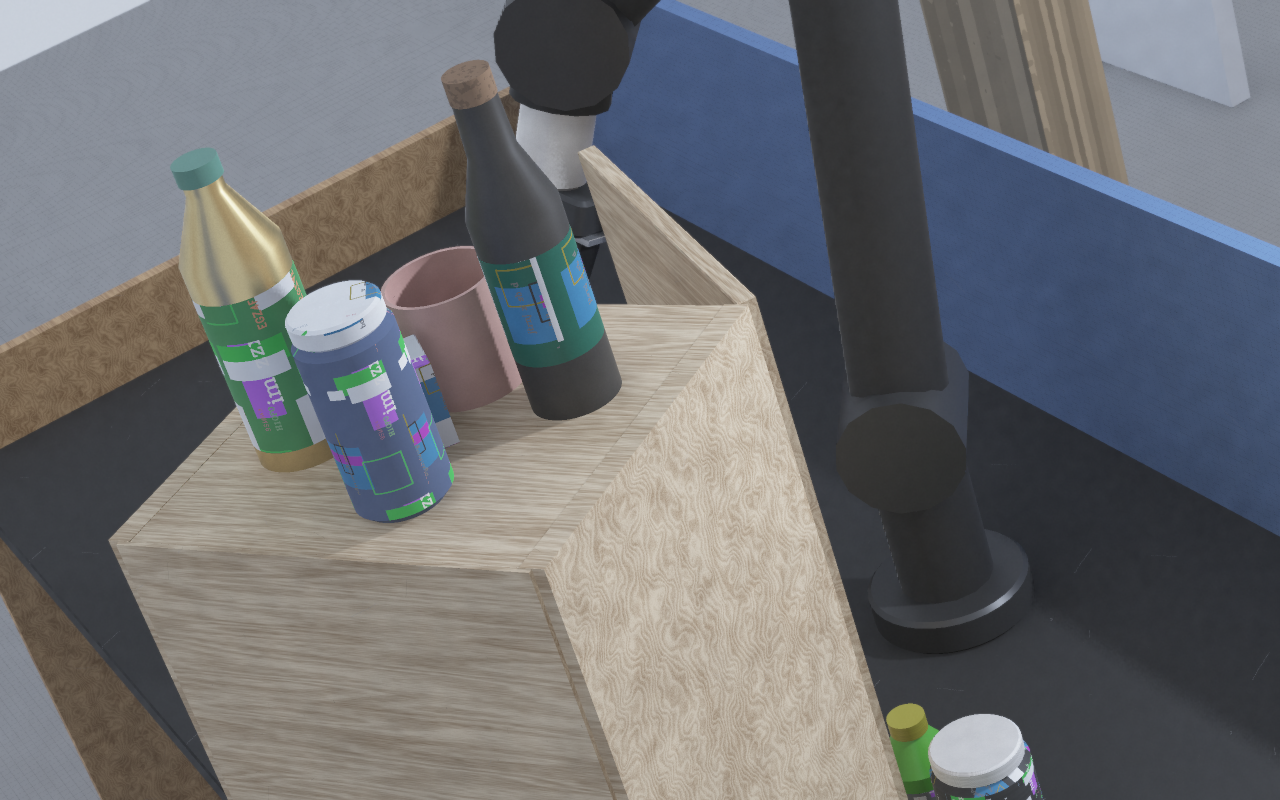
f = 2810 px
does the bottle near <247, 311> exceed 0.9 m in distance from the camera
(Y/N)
Y
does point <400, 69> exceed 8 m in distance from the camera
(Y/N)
N
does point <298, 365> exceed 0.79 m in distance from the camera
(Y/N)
Y
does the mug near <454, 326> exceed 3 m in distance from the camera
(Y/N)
N
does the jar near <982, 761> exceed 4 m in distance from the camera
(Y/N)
N
